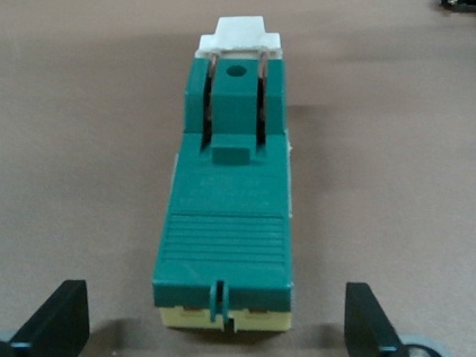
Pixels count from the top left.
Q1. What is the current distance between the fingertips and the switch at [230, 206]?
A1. around 4.2cm

